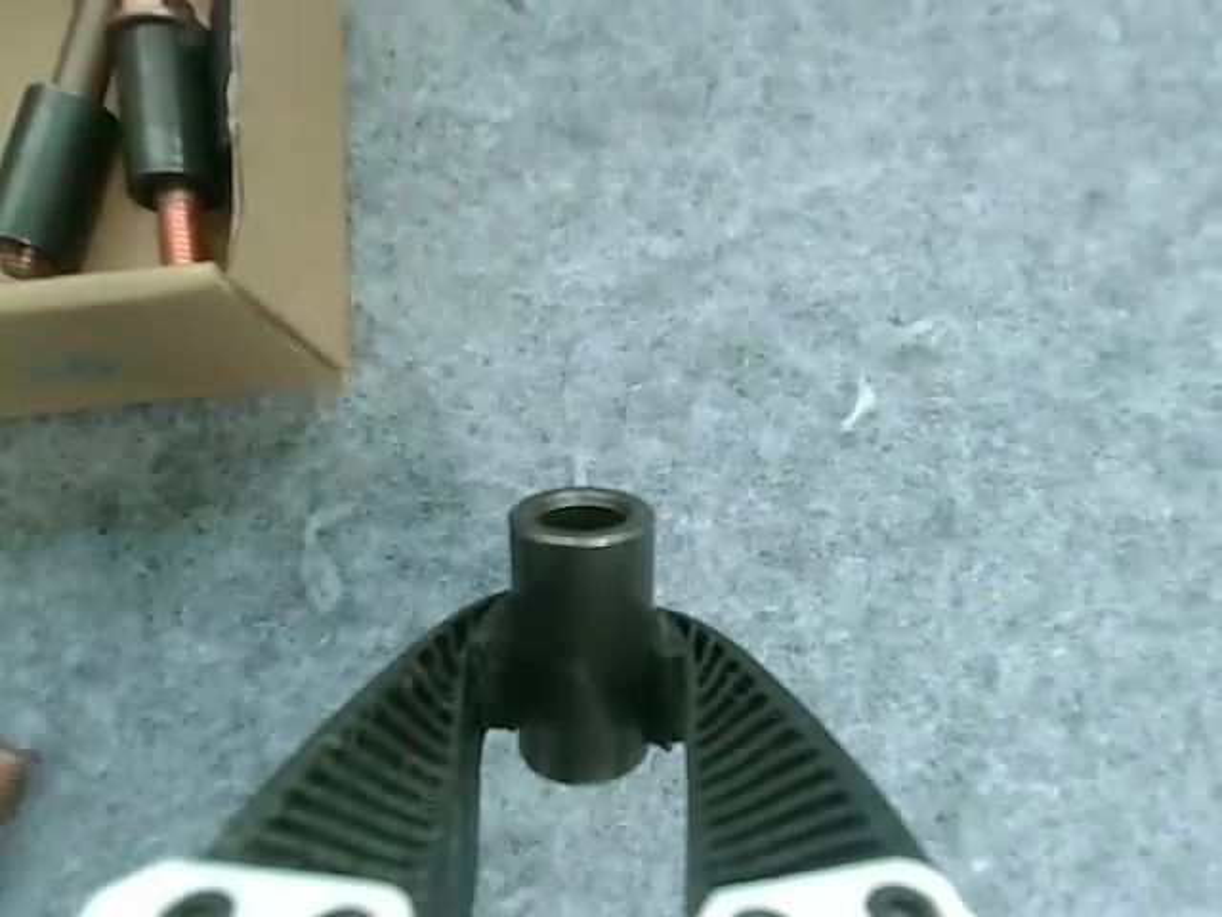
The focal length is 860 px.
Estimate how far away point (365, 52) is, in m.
0.194
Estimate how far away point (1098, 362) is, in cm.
17.3
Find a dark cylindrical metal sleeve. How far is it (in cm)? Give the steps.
Location: (583, 619)
Opposite edges: (583, 490), (583, 782)
Size in pixels = 782 - 490 = 292 px
True size ≈ 3.8 cm
Depth = focal length · true size / size in pixels = 860 · 3.8 / 292 = 11.2 cm
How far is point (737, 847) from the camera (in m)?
0.082
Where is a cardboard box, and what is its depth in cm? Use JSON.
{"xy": [128, 329], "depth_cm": 14.1}
